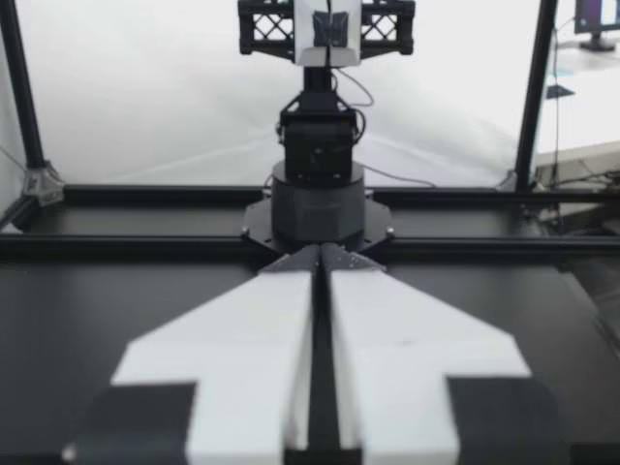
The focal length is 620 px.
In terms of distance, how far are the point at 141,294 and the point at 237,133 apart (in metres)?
0.426

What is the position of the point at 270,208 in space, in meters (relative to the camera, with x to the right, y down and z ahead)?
(-0.076, -0.027, 0.807)

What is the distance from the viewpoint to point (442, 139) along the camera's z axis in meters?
1.017

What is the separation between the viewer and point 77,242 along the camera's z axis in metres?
0.796

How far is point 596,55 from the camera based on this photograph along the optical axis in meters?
1.833

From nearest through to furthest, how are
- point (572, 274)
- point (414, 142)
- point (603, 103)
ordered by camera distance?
point (572, 274) → point (414, 142) → point (603, 103)

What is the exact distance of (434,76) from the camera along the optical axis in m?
0.973

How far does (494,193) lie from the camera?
36.81 inches

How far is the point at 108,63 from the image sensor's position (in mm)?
949

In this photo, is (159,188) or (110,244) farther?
(159,188)

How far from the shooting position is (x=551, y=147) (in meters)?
1.013

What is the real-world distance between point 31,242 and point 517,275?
24.22 inches

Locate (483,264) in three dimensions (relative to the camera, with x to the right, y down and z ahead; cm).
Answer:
(19.3, 4.5, 77.2)

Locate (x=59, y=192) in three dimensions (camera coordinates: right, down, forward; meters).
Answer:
(-0.415, -0.057, 0.951)

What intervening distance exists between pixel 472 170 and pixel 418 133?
107 millimetres

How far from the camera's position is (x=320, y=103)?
672 millimetres

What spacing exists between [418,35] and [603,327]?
1.727 feet

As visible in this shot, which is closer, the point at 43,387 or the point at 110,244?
the point at 43,387

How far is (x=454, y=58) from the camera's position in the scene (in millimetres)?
946

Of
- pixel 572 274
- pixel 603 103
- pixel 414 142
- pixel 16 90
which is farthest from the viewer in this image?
pixel 603 103

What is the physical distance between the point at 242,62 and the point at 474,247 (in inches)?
19.20

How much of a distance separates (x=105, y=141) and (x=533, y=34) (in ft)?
2.226

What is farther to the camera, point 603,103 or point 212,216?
point 603,103
